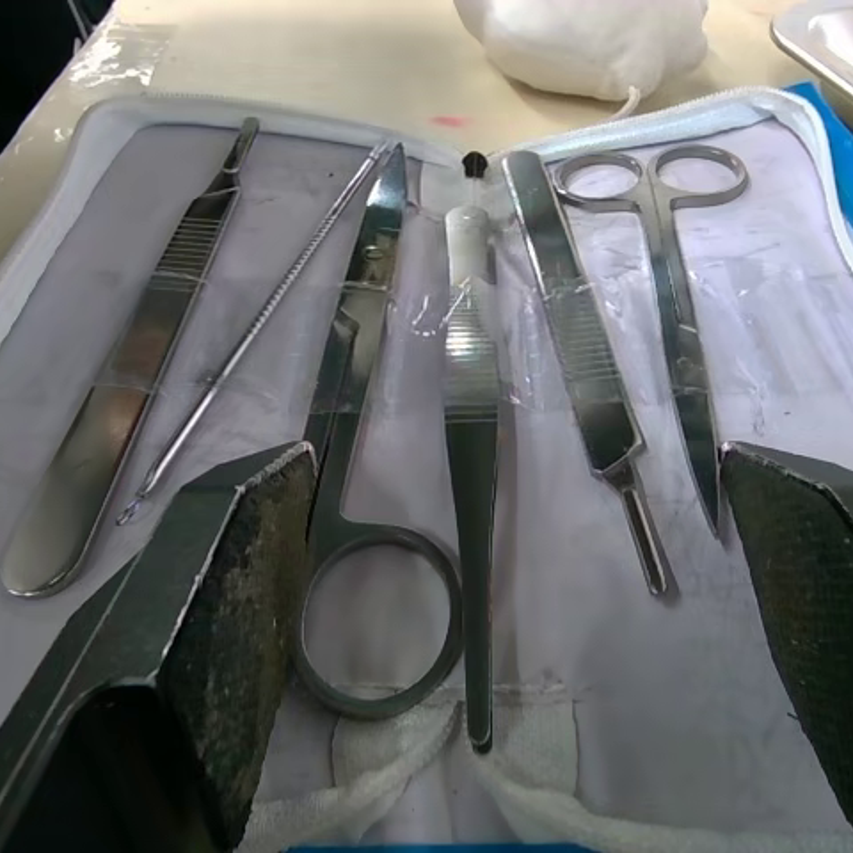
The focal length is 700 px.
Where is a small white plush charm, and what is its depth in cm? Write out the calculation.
Pixel: (596, 48)
Edges: (486, 50), (706, 50)
Apparent span = 706 - 486 = 220 px
True span: about 6.7 cm
Depth = focal length * true span / apparent span = 700 * 6.7 / 220 = 21.3 cm
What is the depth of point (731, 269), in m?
0.14
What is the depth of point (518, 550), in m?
0.10
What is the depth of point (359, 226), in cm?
14.5
